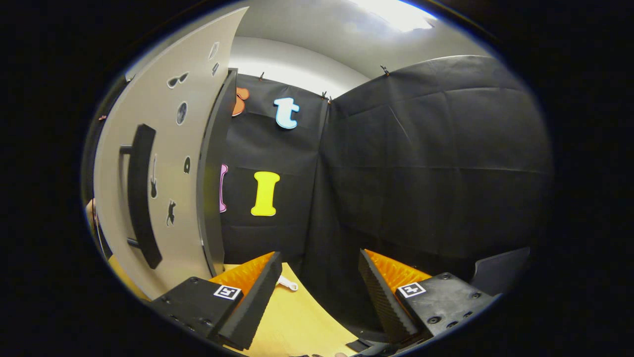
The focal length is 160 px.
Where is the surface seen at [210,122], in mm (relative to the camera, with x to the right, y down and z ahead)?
(-293, -184, 327)

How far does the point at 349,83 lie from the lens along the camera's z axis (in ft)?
4.80

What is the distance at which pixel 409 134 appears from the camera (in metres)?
0.57

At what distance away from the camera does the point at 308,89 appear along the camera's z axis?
1.06 meters

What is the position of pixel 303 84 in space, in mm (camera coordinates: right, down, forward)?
(-120, -893, 1041)

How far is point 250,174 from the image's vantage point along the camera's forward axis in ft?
2.75

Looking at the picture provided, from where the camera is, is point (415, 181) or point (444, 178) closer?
point (444, 178)

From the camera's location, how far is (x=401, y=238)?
0.55m

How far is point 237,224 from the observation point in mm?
802

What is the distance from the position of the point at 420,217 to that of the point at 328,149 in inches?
27.96

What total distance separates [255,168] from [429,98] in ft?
3.25

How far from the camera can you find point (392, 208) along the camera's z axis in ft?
2.00

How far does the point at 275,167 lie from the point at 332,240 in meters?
0.61

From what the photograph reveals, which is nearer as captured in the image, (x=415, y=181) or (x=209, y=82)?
(x=209, y=82)

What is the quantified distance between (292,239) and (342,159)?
2.222 feet

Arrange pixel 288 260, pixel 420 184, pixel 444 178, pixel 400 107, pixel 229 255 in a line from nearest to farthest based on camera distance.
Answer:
pixel 444 178 → pixel 420 184 → pixel 400 107 → pixel 229 255 → pixel 288 260

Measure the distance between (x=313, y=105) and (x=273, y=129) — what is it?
389 millimetres

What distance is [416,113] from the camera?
54.5 centimetres

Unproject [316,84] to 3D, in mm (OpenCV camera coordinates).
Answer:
(-14, -944, 1114)

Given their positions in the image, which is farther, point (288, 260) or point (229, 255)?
point (288, 260)

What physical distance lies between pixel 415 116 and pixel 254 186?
3.040 ft

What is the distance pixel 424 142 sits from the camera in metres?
0.52

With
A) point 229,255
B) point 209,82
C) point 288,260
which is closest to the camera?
point 209,82
